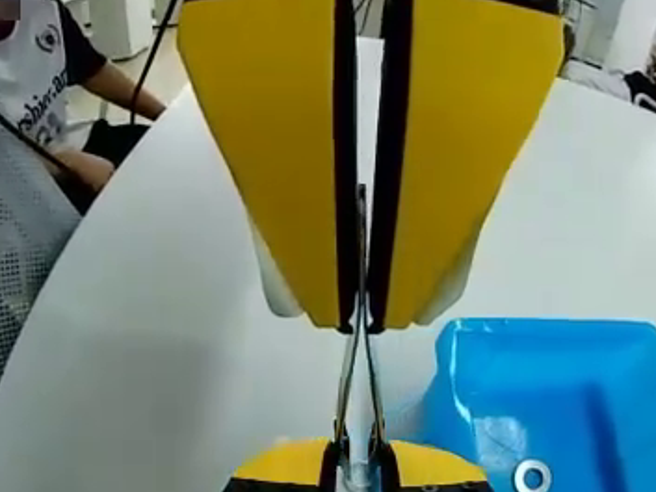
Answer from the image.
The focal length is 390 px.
Q: Between the spot at pixel (277, 452) and the spot at pixel (318, 381), which is at greater depth?
A: The spot at pixel (318, 381)
Q: Tell me the distance between the spot at pixel (632, 47) and the spot at pixel (277, 452). (in millimeters)
A: 4508 millimetres
Q: Estimate the distance between the camera and the spot at pixel (316, 396). (in millimeters)
A: 172 millimetres
Q: I'd like the distance from the camera to the spot at pixel (519, 372). (in millimeters)
A: 159 millimetres
Q: Find which of the spot at pixel (642, 455) and the spot at pixel (632, 47) lies farther from the camera.
A: The spot at pixel (632, 47)
Q: camera to the spot at pixel (179, 249) distance pls
(in millimeters)
A: 232 millimetres
Q: what is distance between the spot at pixel (318, 381) and the spot at pixel (316, 396)
(in millimeters)
A: 8 millimetres
